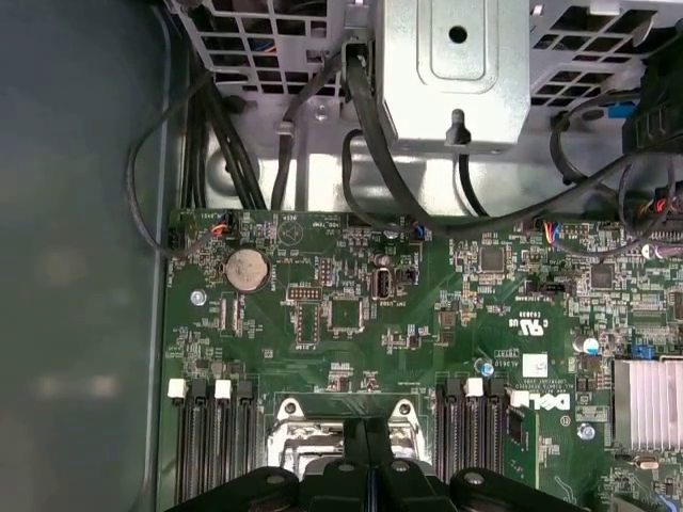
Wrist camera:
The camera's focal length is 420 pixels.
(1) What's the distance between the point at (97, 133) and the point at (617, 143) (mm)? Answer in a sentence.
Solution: My estimate is 262 millimetres.
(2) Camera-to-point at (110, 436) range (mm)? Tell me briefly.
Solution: Somewhere near 162 millimetres.
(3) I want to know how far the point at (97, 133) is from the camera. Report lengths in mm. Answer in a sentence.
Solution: I'd say 150 millimetres.
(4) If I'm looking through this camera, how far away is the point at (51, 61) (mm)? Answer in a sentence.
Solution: That's 125 millimetres.
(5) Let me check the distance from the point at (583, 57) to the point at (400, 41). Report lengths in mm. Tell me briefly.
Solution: approx 97 millimetres
